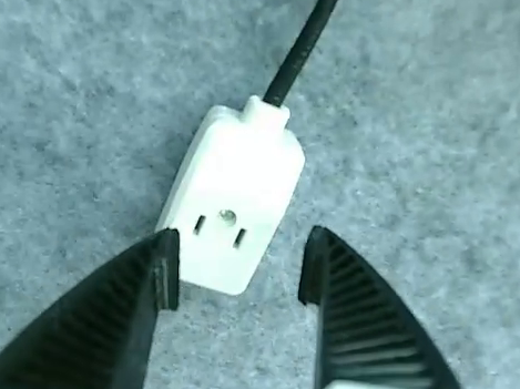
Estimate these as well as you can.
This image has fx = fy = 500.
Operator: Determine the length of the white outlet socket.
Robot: I'd guess 0.056 m.
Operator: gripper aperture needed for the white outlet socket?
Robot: Probably around 0.031 m.
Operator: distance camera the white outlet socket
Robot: Depth: 0.131 m.
